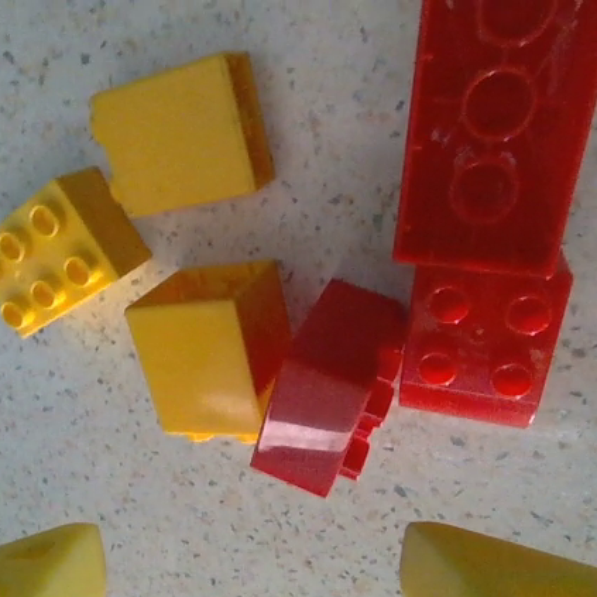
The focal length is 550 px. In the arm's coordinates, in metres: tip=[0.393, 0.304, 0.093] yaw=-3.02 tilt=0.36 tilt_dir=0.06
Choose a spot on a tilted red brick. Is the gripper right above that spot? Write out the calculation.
Tilted red brick: pixel (323, 388)
Going straight down, the gripper lands at: (302, 446)
Gap right in the image ≈ 0.004 m
Gap up in the image ≈ 0.015 m
Image right, in the arm's axes = (cos(yaw), sin(yaw)) = (cos(-3.02), sin(-3.02)) = (-0.993, -0.121)
Image up, in the arm's axes = (-sin(yaw), cos(yaw)) = (0.121, -0.993)
Move = gap right × image right + gap up × image up = 0.004 × (-0.993, -0.121) + 0.015 × (0.121, -0.993) = (-0.002, -0.015) m
New position = tip + move = (0.393, 0.304) + (-0.002, -0.015) = (0.391, 0.289) m
Length of the move = √((-0.002)² + (-0.015)²) = 0.015 m
Lined up (within 0.02 m)? 0.015 < 0.02, so yes
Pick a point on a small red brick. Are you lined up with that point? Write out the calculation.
Small red brick: pixel (484, 346)
Going straight down, the gripper lands at: (302, 446)
Gap right in the image ≈ 0.034 m
Gap up in the image ≈ 0.018 m
Image right, in the arm's axes = (cos(yaw), sin(yaw)) = (cos(-3.02), sin(-3.02)) = (-0.993, -0.121)
Image up, in the arm's axes = (-sin(yaw), cos(yaw)) = (0.121, -0.993)
Move = gap right × image right + gap up × image up = 0.034 × (-0.993, -0.121) + 0.018 × (0.121, -0.993) = (-0.032, -0.022) m
New position = tip + move = (0.393, 0.304) + (-0.032, -0.022) = (0.361, 0.282) m
Length of the move = √((-0.032)² + (-0.022)²) = 0.039 m
Lined up (within 0.02 m)? 0.039 ≥ 0.02, so no
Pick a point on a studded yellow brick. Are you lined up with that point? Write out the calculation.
Studded yellow brick: pixel (55, 250)
Going straight down, the gripper lands at: (302, 446)
Gap right in the image ≈ -0.080 m
Gap up in the image ≈ 0.029 m
Image right, in the arm's axes = (cos(yaw), sin(yaw)) = (cos(-3.02), sin(-3.02)) = (-0.993, -0.121)
Image up, in the arm's axes = (-sin(yaw), cos(yaw)) = (0.121, -0.993)
Move = gap right × image right + gap up × image up = -0.080 × (-0.993, -0.121) + 0.029 × (0.121, -0.993) = (0.083, -0.019) m
New position = tip + move = (0.393, 0.304) + (0.083, -0.019) = (0.476, 0.285) m
Length of the move = √(0.083² + (-0.019)²) = 0.085 m
Lined up (within 0.02 m)? 0.085 ≥ 0.02, so no
